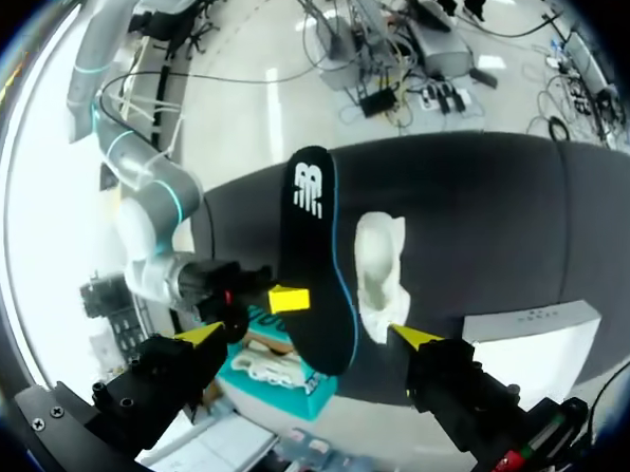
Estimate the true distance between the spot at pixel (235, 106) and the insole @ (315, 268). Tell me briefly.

It comes to 2.0m.

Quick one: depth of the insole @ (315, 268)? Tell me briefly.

Close to 0.2m.

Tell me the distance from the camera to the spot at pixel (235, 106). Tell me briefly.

I'd say 1.7m.

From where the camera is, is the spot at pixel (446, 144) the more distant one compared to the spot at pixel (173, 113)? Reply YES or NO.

NO.

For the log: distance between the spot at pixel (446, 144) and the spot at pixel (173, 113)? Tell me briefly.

They're about 3.2m apart.

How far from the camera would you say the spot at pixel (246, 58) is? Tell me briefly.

It's about 1.6m away.

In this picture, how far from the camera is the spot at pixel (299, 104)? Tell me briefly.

1.3m, roughly.

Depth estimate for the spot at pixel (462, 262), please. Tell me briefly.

Estimated at 0.4m.

